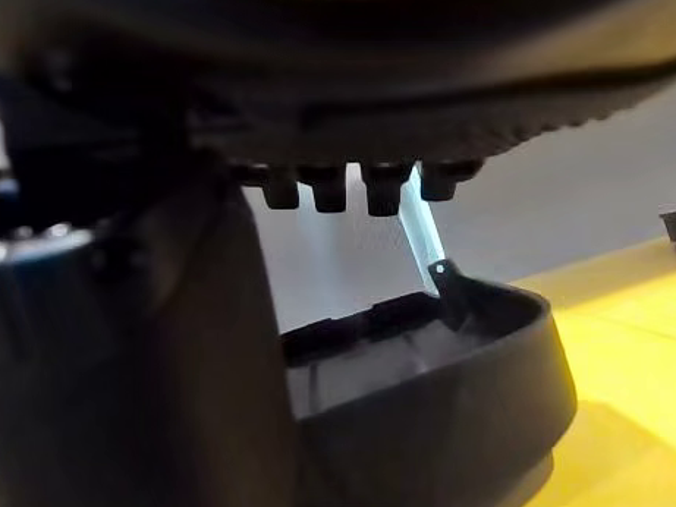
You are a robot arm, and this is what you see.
Along the camera's viewing axis, the point at 431,154 is 71 millimeters out.
The z-distance from the camera to the point at 248,488 is 67 millimeters.
Weighing the point at 43,333 against the point at 591,452 for camera distance, the nearer is the point at 43,333.
The camera depth at the point at 635,454 is 145 millimeters.
The Euclidean distance from the point at 635,454 to the point at 43,333 measures 166 millimeters.
From the viewpoint of this photo, the point at 52,433 is 52 millimeters away.
